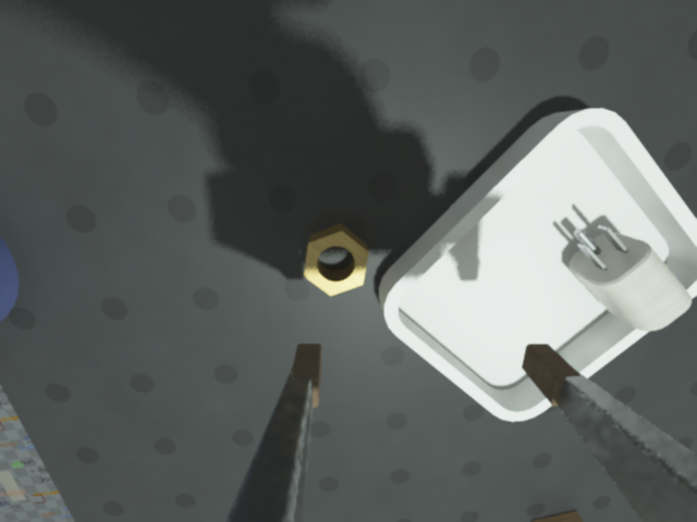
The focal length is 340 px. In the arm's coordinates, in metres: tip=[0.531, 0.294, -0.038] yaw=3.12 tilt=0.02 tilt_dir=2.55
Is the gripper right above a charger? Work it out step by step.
Charger: pixel (628, 280)
Where the gripper would land: (397, 295)
Error right in the picture: about 0.104 m
Error up in the picture: about 0.025 m
Picture right, in the arm's axes = (cos(yaw), sin(yaw)) = (cos(3.12), sin(3.12)) = (-1.000, 0.022)
Picture up, in the arm's axes = (-sin(yaw), cos(yaw)) = (-0.022, -1.000)
Move = error right * picture right + error up * picture up = 0.104 * (-1.000, 0.022) + 0.025 * (-0.022, -1.000) = (-0.105, -0.023) m
Target = tip + move = (0.531, 0.294) + (-0.105, -0.023) = (0.426, 0.271) m
Distance to move = sqrt((-0.105)^2 + (-0.023)^2) = 0.107 m
Lined up (within 0.02 m)? 0.107 >= 0.02, so no
